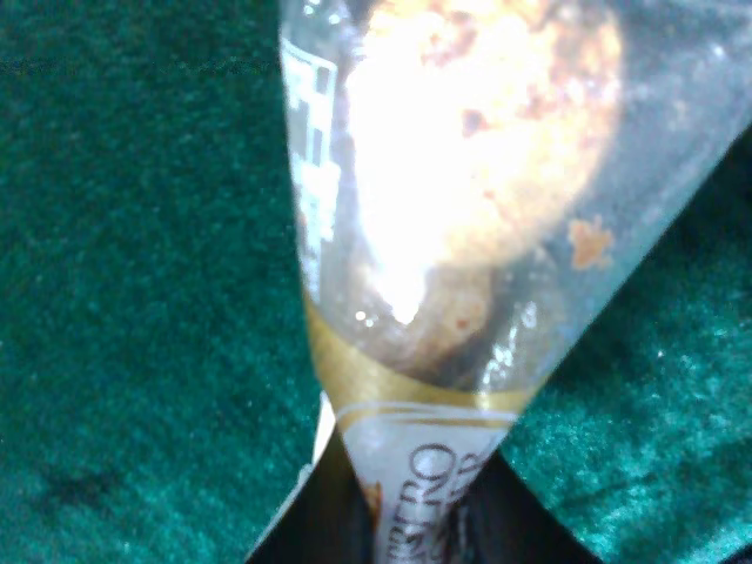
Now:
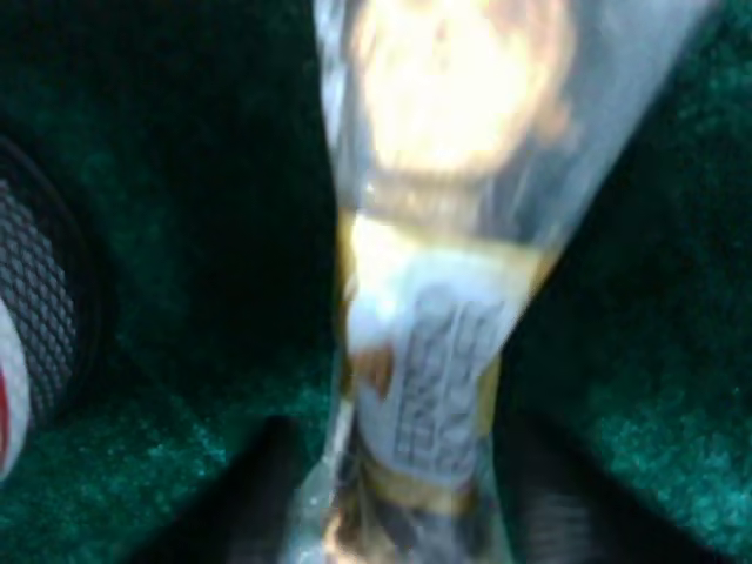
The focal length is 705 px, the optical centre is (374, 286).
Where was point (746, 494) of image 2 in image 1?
on the gripper
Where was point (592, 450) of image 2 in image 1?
out of view
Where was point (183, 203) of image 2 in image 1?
out of view
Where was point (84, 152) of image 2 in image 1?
out of view
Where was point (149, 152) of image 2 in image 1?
out of view
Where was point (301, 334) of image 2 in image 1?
out of view
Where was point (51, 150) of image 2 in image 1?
out of view
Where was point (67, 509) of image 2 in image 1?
on the gripper
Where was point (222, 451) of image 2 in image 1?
out of view
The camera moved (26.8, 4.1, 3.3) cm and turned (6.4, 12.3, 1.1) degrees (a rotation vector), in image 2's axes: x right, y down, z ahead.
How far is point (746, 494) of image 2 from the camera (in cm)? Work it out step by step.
In image 1: it moves with the camera, so can't triangulate
Estimated depth ≈ 10.4 cm
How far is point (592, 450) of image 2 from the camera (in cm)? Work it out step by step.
In image 1: out of view, so can't triangulate
Estimated depth ≈ 15.5 cm
